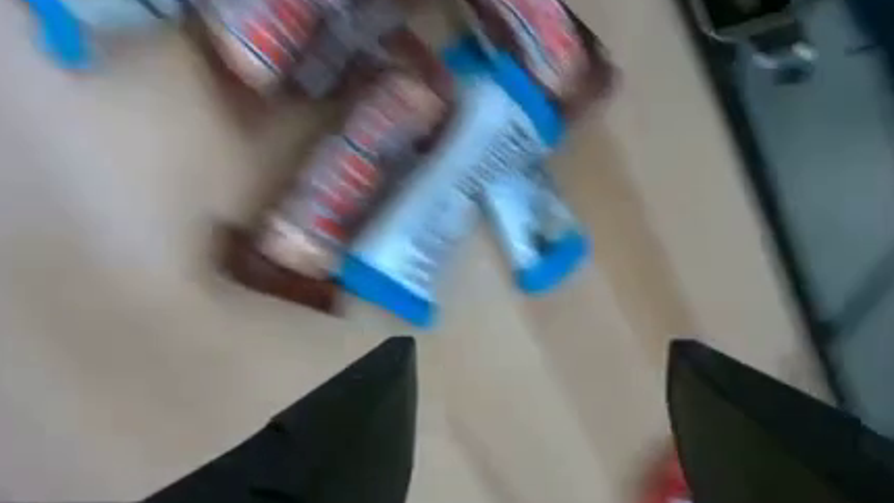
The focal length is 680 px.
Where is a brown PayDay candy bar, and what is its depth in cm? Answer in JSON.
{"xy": [281, 254], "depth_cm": 19.0}
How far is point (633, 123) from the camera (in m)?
0.28
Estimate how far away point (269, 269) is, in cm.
18.9
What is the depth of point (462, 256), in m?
0.24
